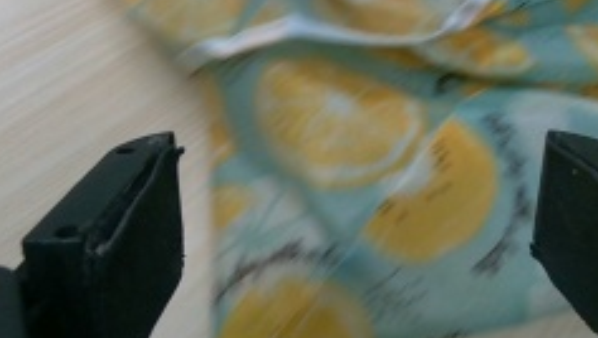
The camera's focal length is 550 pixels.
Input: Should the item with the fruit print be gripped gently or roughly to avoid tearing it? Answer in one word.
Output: Gently
Input: Compare the depth of the spot at pixel (425, 283) and the spot at pixel (420, 92); which is closer to the camera?
Output: It looks like the spot at pixel (425, 283) is nearer.
Input: Estimate how far the spot at pixel (420, 92) lies from the crumpled cloth at pixel (541, 51) in the physical scene. Use mm.
Output: Looks like 44 millimeters.
Input: Could you estimate how far the spot at pixel (29, 152) is from the camera in mm?
Output: It's roughly 190 millimeters from the lens.
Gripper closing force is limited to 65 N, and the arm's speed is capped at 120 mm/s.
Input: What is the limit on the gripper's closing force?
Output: 65 N
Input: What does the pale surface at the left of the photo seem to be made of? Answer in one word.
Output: Wood
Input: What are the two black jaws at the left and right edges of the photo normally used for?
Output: They are used to grip and hold objects.
